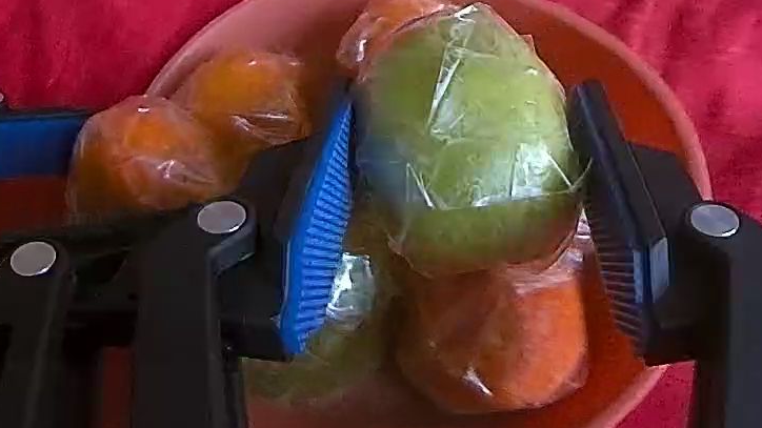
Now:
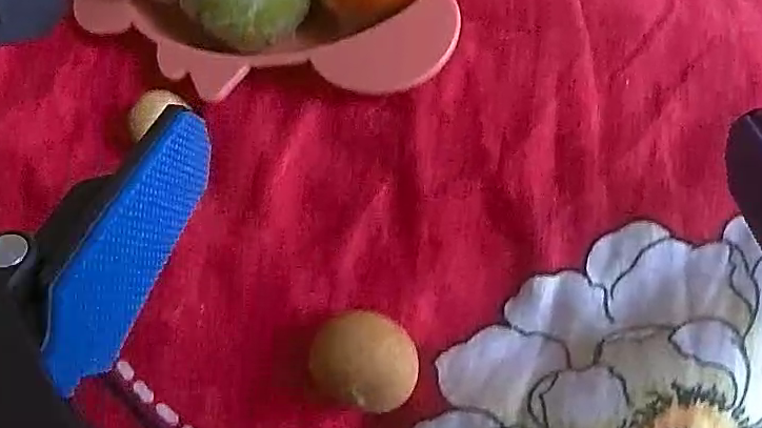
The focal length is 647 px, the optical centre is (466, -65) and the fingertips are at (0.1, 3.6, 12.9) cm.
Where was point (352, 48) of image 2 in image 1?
out of view
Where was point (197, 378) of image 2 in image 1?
out of view
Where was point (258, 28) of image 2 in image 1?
[299, 399]
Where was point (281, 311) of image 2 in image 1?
out of view
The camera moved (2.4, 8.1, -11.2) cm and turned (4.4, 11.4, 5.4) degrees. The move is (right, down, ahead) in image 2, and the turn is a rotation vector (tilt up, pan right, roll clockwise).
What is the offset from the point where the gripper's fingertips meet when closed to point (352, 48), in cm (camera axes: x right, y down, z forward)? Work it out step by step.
Match in image 1: out of view, so can't triangulate
Depth ≈ 19.0 cm
Right of the camera = (x − centre x) × depth / focal length = (352 − 466) × 19.0 / 647 = -3.3 cm
Down from the camera = (y − centre y) × depth / focal length = (48 − (-65)) × 19.0 / 647 = 3.3 cm
Offset = (right, down, depth) − fingertips = (-3.3, 3.3, 19.0) − (0.1, 3.6, 12.9) = (-3.4, -0.3, 6.1) cm
If I closed now, would that point be between the fingertips? no
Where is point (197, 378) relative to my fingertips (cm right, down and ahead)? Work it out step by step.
Match in image 1: out of view, so can't triangulate
Depth ≈ 13.0 cm
Right of the camera ≈ -7.1 cm
Down from the camera ≈ 11.7 cm
Offset = (right, down, depth) − fingertips = (-7.1, 11.7, 13.0) − (0.1, 3.6, 12.9) = (-7.2, 8.1, 0.1) cm
If I closed now, would that point be between the fingertips? no
